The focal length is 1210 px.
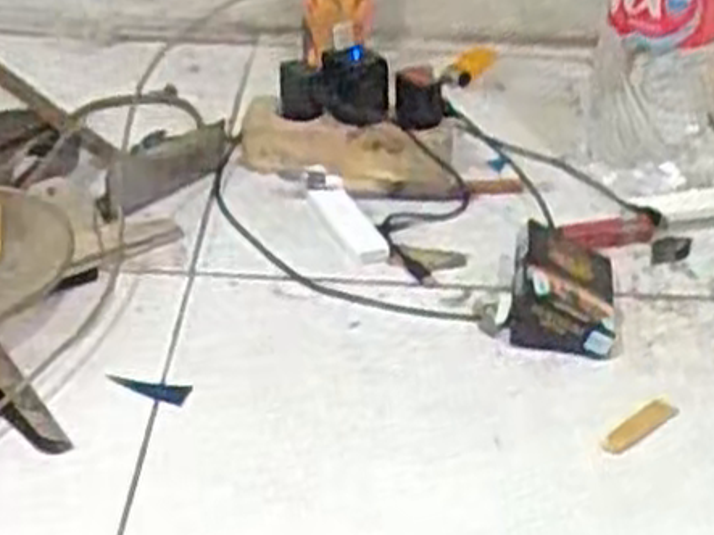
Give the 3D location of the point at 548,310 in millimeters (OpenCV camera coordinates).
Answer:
(114, 25, 722)

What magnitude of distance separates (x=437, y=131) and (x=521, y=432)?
11.97 inches

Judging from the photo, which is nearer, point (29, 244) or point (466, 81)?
point (29, 244)

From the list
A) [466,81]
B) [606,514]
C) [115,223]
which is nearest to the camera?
[606,514]

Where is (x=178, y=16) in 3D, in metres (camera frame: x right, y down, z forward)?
(-0.168, -0.235, 1.126)

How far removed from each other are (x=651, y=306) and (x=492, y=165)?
210 mm

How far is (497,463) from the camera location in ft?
2.142

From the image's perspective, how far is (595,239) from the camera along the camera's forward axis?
0.829 m

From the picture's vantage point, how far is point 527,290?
2.386 ft

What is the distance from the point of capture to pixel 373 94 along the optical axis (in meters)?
0.917

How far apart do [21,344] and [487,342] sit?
0.284 meters

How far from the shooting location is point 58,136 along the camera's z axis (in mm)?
895

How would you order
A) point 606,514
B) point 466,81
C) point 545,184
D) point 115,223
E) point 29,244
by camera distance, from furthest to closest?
point 466,81 → point 545,184 → point 115,223 → point 29,244 → point 606,514

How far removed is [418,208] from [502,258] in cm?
9.3

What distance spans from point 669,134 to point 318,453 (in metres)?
0.421

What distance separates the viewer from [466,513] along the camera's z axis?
0.620 metres

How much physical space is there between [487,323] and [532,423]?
0.313ft

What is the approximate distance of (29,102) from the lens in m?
0.945

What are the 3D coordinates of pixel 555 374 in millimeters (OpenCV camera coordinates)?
(119, 64, 728)

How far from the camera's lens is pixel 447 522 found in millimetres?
617

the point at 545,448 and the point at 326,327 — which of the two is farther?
the point at 326,327

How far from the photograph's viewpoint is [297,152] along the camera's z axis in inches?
35.41

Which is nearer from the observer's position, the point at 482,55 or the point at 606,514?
the point at 606,514
